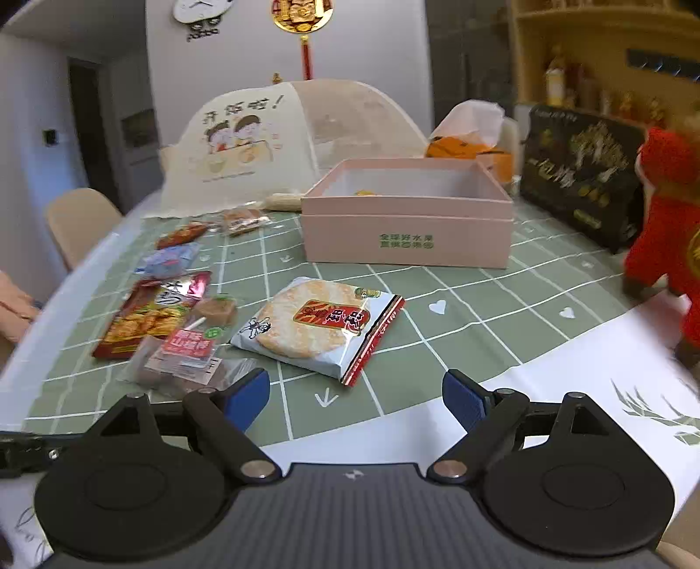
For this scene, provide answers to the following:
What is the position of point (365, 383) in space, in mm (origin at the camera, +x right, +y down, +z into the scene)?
(7, 52, 190)

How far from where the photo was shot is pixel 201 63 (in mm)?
1444

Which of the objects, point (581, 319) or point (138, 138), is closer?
point (581, 319)

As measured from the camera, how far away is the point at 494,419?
7.7 centimetres

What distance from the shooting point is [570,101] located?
40.70 inches

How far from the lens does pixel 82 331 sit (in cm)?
25.7

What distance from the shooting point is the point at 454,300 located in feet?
0.833

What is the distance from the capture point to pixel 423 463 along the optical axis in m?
0.141

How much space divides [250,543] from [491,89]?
1923mm

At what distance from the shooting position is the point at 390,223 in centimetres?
28.8

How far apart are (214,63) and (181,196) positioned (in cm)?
161.0

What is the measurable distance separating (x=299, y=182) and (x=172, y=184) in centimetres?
28.8

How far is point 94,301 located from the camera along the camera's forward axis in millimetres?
309

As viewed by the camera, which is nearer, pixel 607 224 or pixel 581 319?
pixel 581 319

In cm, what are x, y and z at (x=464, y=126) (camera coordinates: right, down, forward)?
(19.2, -29.4, 48.8)

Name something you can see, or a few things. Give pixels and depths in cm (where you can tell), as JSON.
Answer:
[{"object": "small brown wrapped candy", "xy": [217, 308], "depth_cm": 25.3}, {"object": "rice cracker packet", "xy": [320, 326], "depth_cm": 21.0}, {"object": "red plush toy", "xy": [665, 245]}, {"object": "big red foil snack bag", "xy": [151, 313], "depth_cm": 24.9}, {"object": "blue-white packet", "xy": [169, 258], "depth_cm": 34.0}, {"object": "red-orange packet", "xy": [182, 234], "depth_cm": 40.9}]

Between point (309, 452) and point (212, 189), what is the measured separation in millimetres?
533

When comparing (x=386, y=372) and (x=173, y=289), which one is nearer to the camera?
(x=386, y=372)
